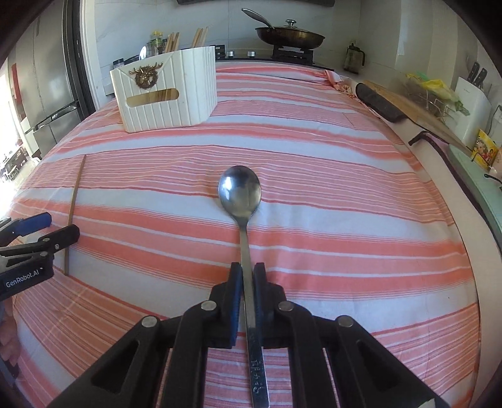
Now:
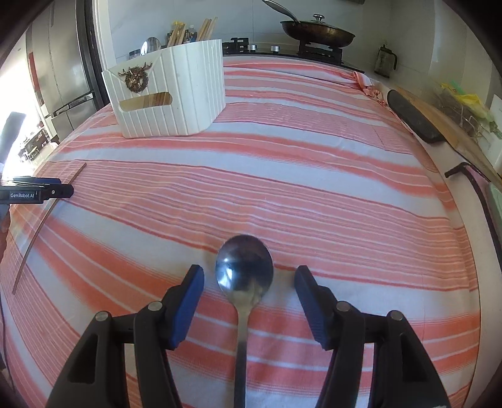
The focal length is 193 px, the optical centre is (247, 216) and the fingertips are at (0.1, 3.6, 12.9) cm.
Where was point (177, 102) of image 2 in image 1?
[183, 97]
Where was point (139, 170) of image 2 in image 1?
[153, 153]
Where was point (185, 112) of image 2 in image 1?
[190, 105]
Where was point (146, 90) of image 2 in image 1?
[155, 87]
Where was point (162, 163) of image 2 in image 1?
[173, 145]
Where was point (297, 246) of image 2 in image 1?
[299, 190]
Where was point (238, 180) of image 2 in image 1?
[243, 152]
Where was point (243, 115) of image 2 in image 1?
[235, 109]
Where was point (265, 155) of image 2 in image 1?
[261, 136]
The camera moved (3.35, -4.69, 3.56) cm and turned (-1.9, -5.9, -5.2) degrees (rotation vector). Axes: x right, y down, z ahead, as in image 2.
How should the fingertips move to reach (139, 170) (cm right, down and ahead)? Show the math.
Same point in image 1: (153, 153)
Lens distortion: large, but it has little effect on this depth
Without the rotation = (153, 153) rotated by (1.9, 5.9, 5.2) degrees = (182, 141)
Parallax in x = 182 - 139 = 43 px
Pixels from centre = 182 - 247 = -65 px
Depth = (focal length * move right - pixels from centre * move ahead) / parallax = (193 * 3.35 - (-65) * 3.56) / 43 = (646.55 - (-231.4)) / 43 = 877.95 / 43 = 20.4 cm
Right of the camera ≈ -13.2 cm
Down from the camera ≈ -5.6 cm
Offset = (right, down, depth) - fingertips = (-13.2, -5.6, 20.4) - (0.1, 3.6, 12.9) = (-13.3, -9.2, 7.5) cm
Between the fingers? no
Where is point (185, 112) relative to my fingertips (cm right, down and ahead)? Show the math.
Same point in image 1: (190, 105)
Lens distortion: large, but it has little effect on this depth
Without the rotation = (190, 105) rotated by (1.9, 5.9, 5.2) degrees = (221, 95)
Parallax in x = 221 - 185 = 36 px
Pixels from centre = 221 - 247 = -26 px
Depth = (focal length * move right - pixels from centre * move ahead) / parallax = (193 * 3.35 - (-26) * 3.56) / 36 = (646.55 - (-92.56)) / 36 = 739.11 / 36 = 20.5 cm
Right of the camera ≈ -7.7 cm
Down from the camera ≈ -12.9 cm
Offset = (right, down, depth) - fingertips = (-7.7, -12.9, 20.5) - (0.1, 3.6, 12.9) = (-7.8, -16.5, 7.6) cm
Between the fingers? no
